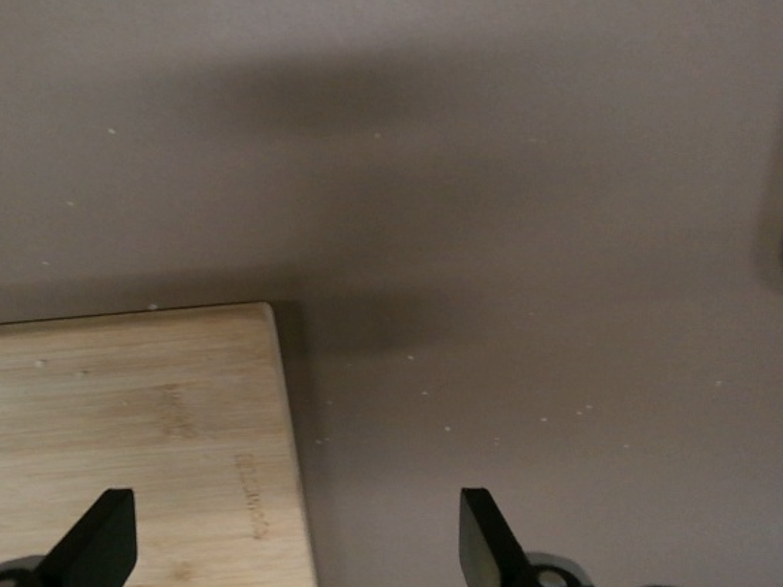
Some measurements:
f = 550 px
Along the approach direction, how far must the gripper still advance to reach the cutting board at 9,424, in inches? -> 4.8
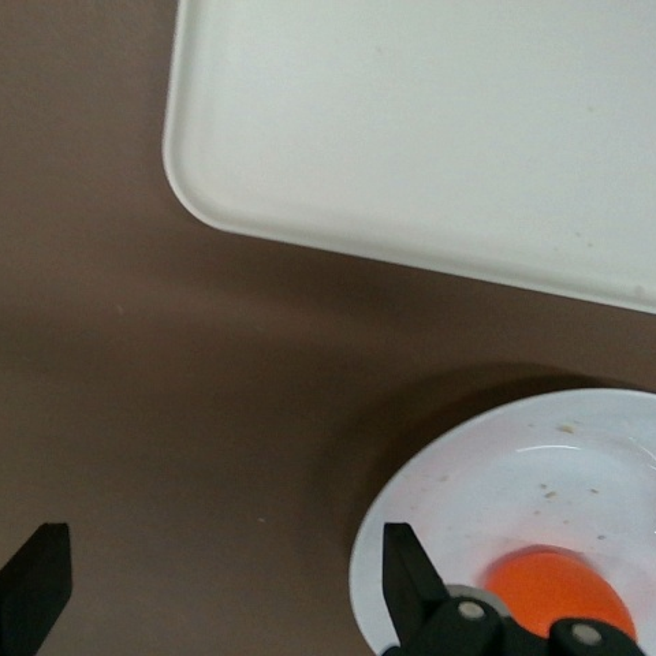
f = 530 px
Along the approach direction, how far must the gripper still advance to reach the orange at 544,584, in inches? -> 4.9
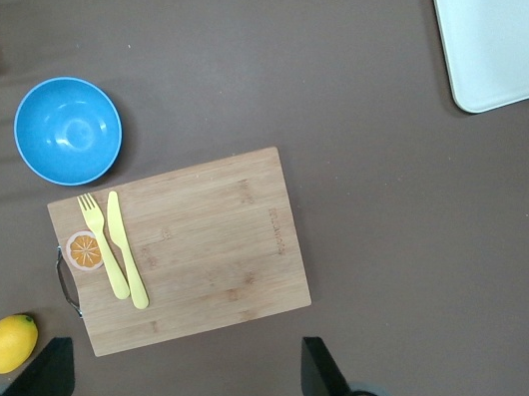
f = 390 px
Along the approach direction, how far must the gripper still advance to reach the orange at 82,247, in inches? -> 14.7
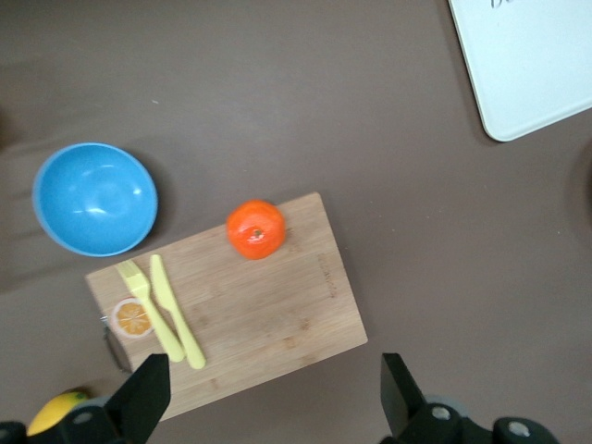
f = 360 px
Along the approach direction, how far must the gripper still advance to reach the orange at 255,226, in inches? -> 10.5
